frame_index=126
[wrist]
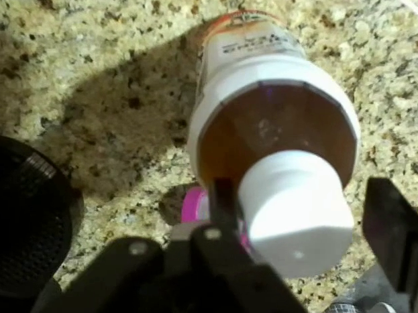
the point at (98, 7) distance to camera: 12.3 inches
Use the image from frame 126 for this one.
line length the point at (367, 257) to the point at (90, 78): 9.8 inches
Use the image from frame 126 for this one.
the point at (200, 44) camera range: 12.6 inches
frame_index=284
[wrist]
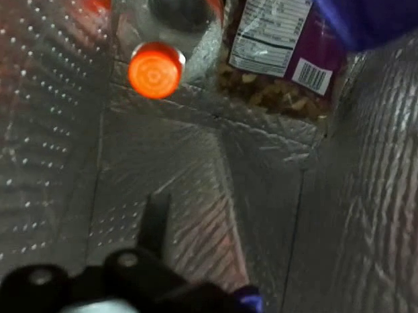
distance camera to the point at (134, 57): 11.1 inches
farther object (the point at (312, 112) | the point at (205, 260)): the point at (312, 112)
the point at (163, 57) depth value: 11.1 inches
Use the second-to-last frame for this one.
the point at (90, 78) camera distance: 13.1 inches
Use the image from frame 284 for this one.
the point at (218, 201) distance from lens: 12.0 inches
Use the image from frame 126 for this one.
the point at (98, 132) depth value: 13.7 inches
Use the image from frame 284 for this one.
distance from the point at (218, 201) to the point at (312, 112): 9.1 inches
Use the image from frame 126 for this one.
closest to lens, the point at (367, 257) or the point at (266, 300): the point at (266, 300)
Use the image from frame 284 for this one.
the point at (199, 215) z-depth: 12.0 inches
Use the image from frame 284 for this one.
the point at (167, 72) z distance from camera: 11.2 inches
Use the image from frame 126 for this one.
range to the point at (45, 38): 12.7 inches
